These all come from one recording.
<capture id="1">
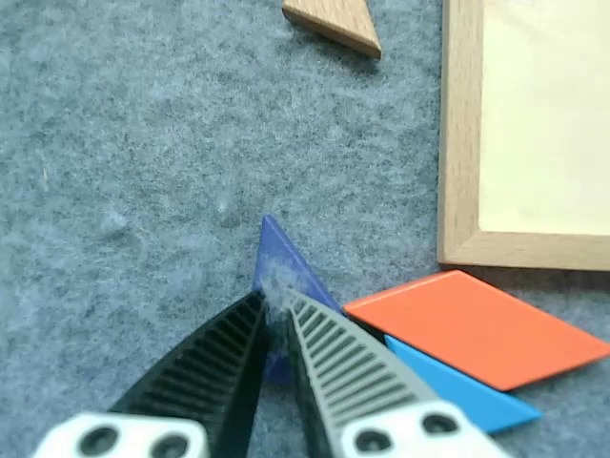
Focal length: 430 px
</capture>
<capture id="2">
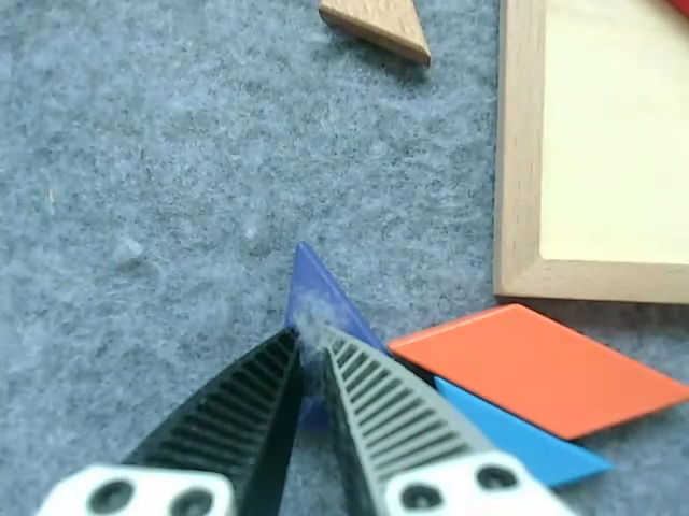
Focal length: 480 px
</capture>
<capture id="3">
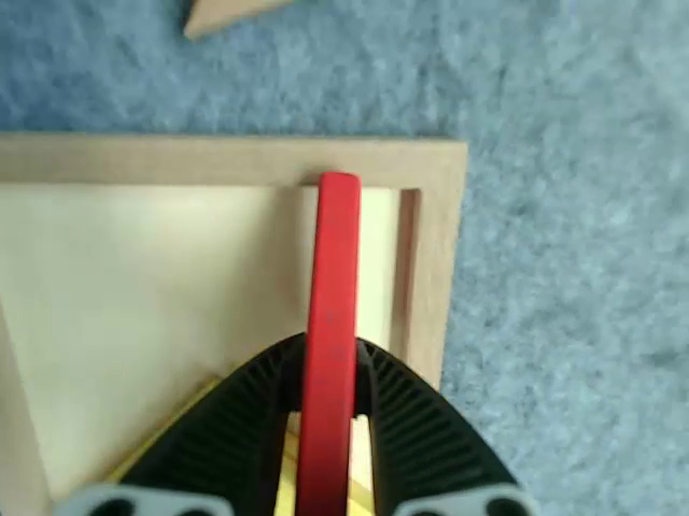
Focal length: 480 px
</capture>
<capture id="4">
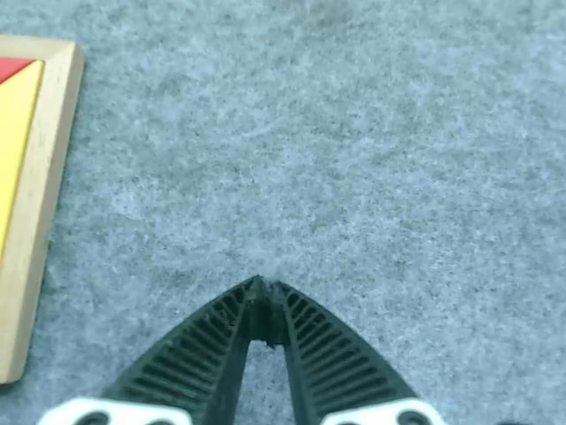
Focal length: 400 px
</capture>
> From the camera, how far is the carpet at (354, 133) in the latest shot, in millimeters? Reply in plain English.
The estimated depth of the carpet at (354, 133) in the latest shot from the camera is 155 millimeters.
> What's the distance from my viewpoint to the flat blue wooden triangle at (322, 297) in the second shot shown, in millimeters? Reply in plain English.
The image puts the flat blue wooden triangle at (322, 297) in the second shot shown at a depth of 126 millimeters.
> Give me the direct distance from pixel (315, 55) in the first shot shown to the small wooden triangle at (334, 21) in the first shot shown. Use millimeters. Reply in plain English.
The vector from pixel (315, 55) in the first shot shown to the small wooden triangle at (334, 21) in the first shot shown has a length of 12 millimeters.
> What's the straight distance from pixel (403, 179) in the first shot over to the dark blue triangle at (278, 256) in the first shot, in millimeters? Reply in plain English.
Taking depth into account, pixel (403, 179) in the first shot and the dark blue triangle at (278, 256) in the first shot are 44 millimeters apart.
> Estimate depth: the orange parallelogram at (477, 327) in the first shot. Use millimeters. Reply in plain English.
The orange parallelogram at (477, 327) in the first shot lies at roughly 118 millimeters from the camera.
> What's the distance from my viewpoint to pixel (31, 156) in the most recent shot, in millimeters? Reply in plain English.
Pixel (31, 156) in the most recent shot sits 138 millimeters from the camera.
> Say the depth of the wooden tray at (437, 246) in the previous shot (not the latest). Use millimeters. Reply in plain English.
The camera is separated from the wooden tray at (437, 246) in the previous shot (not the latest) by 114 millimeters.
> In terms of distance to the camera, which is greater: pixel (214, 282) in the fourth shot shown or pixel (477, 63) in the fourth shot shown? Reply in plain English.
Between pixel (214, 282) in the fourth shot shown and pixel (477, 63) in the fourth shot shown, the object deeper in the scene is pixel (477, 63) in the fourth shot shown.
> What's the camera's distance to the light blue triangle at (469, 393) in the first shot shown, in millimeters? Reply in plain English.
The light blue triangle at (469, 393) in the first shot shown sits 118 millimeters from the camera.
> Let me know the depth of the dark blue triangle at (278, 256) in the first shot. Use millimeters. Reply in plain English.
The depth of the dark blue triangle at (278, 256) in the first shot is 125 millimeters.
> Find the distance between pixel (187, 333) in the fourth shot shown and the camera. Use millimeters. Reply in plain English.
From the lens, pixel (187, 333) in the fourth shot shown is about 96 millimeters away.
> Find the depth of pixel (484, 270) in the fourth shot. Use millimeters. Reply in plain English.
Pixel (484, 270) in the fourth shot lies at roughly 146 millimeters from the camera.
